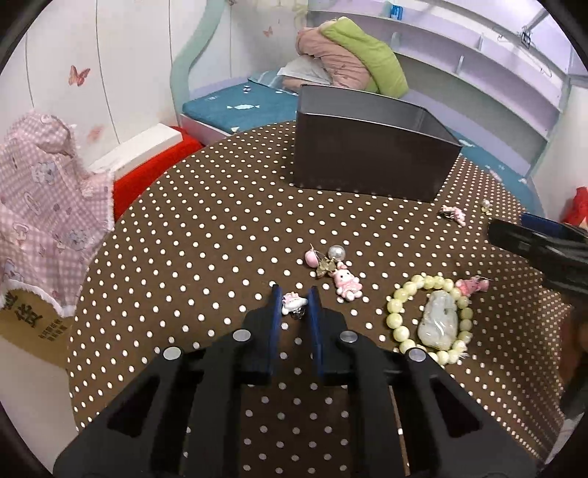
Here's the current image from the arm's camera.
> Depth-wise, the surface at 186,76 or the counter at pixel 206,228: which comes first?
the counter at pixel 206,228
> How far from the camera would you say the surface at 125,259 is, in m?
approx. 0.136 meters
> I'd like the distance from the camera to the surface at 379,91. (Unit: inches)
approx. 38.2 inches
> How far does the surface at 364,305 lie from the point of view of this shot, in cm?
approx. 12.9 centimeters
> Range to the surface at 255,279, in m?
approx. 0.136 meters
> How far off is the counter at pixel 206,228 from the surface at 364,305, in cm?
approx. 12.2 centimeters
